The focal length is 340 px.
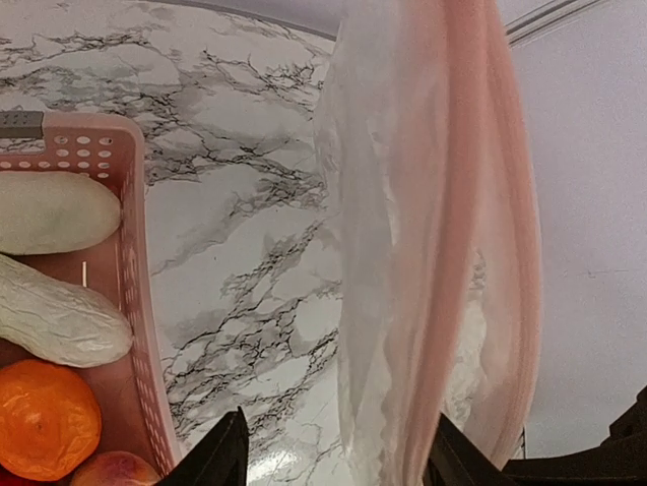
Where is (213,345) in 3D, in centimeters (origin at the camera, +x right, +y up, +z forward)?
(-8.9, -8.2, 26.0)

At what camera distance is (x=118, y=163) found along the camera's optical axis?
7.77 inches

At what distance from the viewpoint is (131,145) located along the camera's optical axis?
0.588 feet

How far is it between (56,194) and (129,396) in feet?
0.490

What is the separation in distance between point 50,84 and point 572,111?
0.703 metres

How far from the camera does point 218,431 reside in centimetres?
7.7

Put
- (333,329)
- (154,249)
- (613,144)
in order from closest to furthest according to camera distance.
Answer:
(154,249), (333,329), (613,144)

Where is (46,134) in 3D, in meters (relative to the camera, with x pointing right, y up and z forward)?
(-0.163, 0.064, 0.149)

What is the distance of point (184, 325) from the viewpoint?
0.819 ft

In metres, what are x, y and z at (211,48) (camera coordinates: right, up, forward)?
(-0.121, 0.210, 0.317)

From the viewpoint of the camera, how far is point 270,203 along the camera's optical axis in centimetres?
32.3

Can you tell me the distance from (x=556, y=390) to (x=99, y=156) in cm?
74.1

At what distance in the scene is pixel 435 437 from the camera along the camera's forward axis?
7.6cm

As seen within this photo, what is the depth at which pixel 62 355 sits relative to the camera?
153 mm

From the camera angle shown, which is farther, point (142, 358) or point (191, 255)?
point (191, 255)

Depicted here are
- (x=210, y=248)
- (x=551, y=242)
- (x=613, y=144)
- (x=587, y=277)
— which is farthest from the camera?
(x=551, y=242)

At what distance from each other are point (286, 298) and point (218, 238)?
0.083 meters

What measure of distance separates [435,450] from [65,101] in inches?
13.21

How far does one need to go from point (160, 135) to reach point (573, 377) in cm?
71.4

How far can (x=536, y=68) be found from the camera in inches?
18.89

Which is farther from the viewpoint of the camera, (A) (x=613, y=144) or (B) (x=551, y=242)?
(B) (x=551, y=242)

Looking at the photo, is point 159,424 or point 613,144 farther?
point 613,144

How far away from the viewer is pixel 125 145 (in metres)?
0.182
